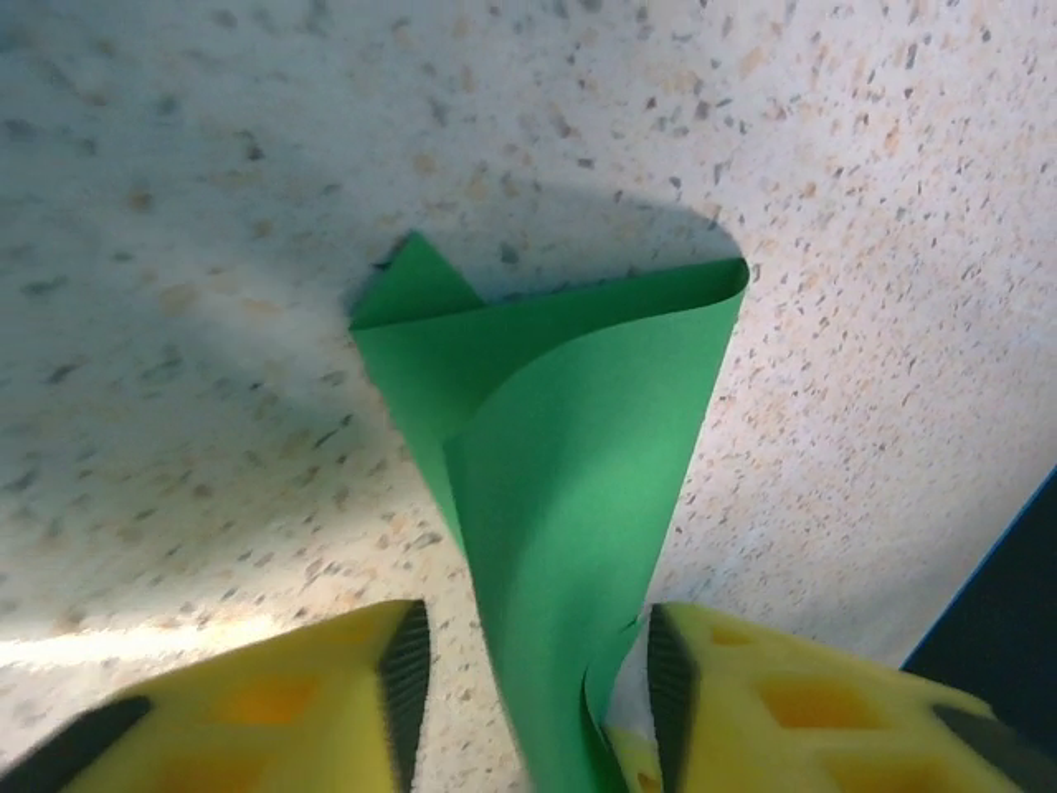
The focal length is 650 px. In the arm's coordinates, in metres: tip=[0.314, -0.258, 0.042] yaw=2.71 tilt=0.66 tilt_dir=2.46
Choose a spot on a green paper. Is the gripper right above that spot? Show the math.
Green paper: at (549, 413)
Where the gripper would land: (475, 558)
Offset right in the image ~ 0.020 m
Offset up in the image ~ 0.017 m
Image right, in the arm's axes = (cos(yaw), sin(yaw)) = (cos(2.71), sin(2.71)) = (-0.908, 0.418)
Image up, in the arm's axes = (-sin(yaw), cos(yaw)) = (-0.418, -0.908)
Move = offset right * image right + offset up * image up = 0.020 * (-0.908, 0.418) + 0.017 * (-0.418, -0.908) = (-0.025, -0.007) m
New position = tip + move = (0.314, -0.258) + (-0.025, -0.007) = (0.289, -0.265) m
Length of the move = sqrt((-0.025)**2 + (-0.007)**2) = 0.026 m
Lined up (within 0.02 m)? 0.026 >= 0.02, so no
